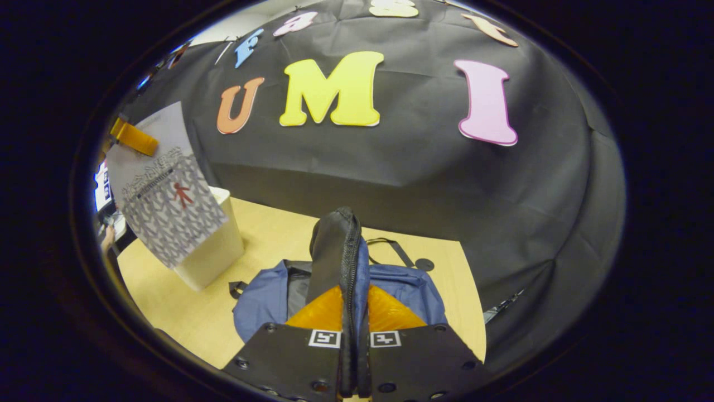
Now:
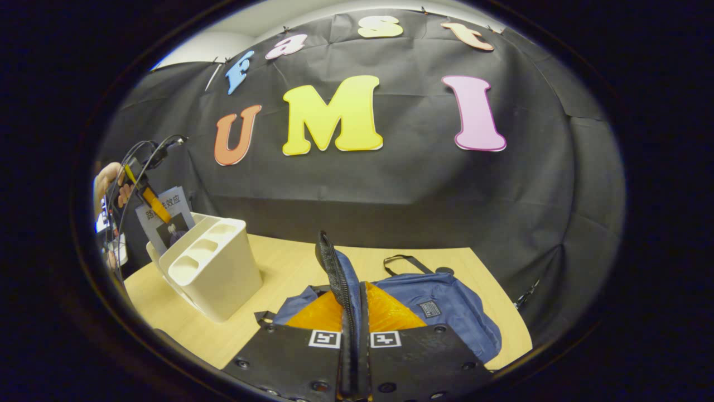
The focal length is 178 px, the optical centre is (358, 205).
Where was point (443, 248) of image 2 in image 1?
[431, 238]
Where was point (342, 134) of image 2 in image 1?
[339, 108]
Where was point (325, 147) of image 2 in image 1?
[320, 120]
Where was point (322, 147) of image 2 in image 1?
[318, 120]
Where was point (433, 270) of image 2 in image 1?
[413, 261]
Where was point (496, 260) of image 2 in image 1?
[484, 260]
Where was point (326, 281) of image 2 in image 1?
[305, 258]
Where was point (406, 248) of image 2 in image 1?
[392, 231]
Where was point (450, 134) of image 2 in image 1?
[454, 118]
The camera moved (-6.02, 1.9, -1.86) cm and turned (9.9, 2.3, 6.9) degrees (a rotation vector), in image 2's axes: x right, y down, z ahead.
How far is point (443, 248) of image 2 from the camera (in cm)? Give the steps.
Match in image 1: (431, 238)
Lens distortion: too large to triangulate
Depth by eye ≈ 58.1 cm
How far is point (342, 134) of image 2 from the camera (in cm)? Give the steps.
Match in image 1: (339, 108)
Lens distortion: too large to triangulate
Depth by eye ≈ 51.3 cm
